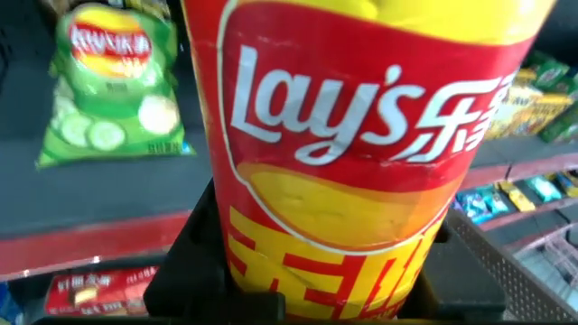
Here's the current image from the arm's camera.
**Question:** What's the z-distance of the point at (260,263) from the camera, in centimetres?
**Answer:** 6.6 centimetres

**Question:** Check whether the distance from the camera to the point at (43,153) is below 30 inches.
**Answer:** yep

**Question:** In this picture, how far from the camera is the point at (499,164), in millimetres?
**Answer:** 602 millimetres

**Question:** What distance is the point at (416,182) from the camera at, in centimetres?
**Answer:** 5.3 centimetres

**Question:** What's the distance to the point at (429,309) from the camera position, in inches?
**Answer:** 2.8 inches

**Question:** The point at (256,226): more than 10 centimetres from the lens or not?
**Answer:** nope

